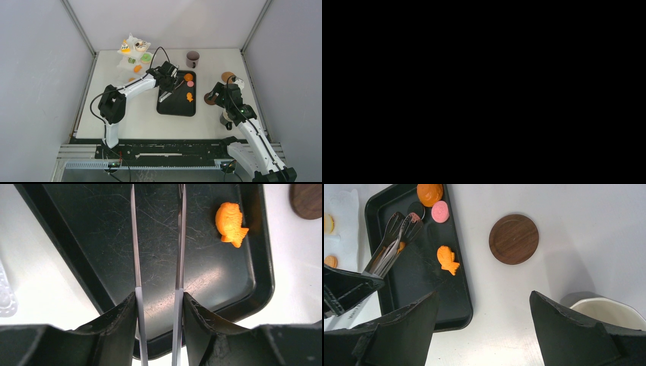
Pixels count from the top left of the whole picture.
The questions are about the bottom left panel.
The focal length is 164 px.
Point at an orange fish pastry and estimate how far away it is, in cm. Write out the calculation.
Position in the image: (229, 219)
Opposite edges: (218, 230), (242, 221)
Apparent size = sqrt((242 - 218)^2 + (230 - 221)^2) = 26 px
True size: about 3.3 cm
Depth = focal length * true size / apparent size = 164 * 3.3 / 26 = 20.8 cm
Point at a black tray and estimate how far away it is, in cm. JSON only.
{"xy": [76, 241], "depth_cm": 19.4}
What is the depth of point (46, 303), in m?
0.215
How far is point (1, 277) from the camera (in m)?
0.190
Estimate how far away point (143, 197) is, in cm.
19.1
